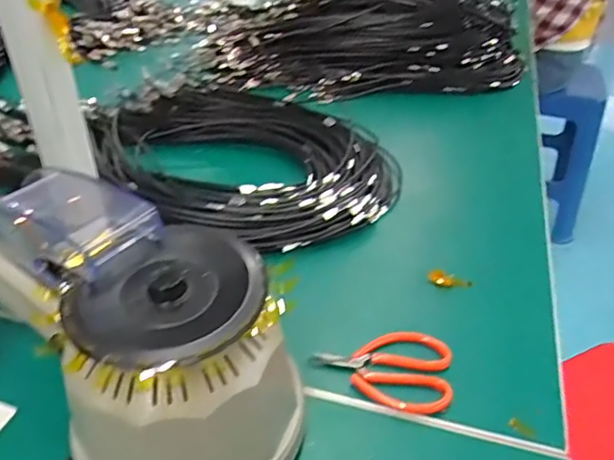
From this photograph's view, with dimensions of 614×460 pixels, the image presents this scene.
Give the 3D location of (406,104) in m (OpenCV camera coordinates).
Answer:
(0.167, -0.212, 0.928)

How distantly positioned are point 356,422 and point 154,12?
0.982 metres

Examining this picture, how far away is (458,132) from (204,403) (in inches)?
28.97

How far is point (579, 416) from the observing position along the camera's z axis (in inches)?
29.07

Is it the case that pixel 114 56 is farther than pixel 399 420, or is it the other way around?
pixel 114 56

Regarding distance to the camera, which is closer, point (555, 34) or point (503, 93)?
point (503, 93)

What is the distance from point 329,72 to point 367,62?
64 mm

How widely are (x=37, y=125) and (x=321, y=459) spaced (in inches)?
13.61

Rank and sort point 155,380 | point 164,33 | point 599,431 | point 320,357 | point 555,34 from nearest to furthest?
point 155,380 → point 320,357 → point 599,431 → point 164,33 → point 555,34

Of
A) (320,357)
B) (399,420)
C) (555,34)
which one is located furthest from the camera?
(555,34)

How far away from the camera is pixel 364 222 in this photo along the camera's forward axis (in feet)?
2.046

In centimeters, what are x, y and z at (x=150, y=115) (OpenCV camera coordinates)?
(-21.9, -16.1, 78.2)

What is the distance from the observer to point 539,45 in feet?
4.977

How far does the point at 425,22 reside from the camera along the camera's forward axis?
915mm

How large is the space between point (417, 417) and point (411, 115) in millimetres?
618

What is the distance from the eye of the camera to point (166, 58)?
3.337 ft

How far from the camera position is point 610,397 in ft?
2.450

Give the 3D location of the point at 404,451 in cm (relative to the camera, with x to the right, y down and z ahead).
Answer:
(7.1, 16.2, 40.5)

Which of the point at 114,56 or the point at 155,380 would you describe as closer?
the point at 155,380

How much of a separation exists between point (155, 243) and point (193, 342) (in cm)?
8.5

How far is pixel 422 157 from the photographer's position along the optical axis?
94.1 centimetres

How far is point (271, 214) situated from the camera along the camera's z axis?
1.920 feet

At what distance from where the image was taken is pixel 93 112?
78.4 centimetres
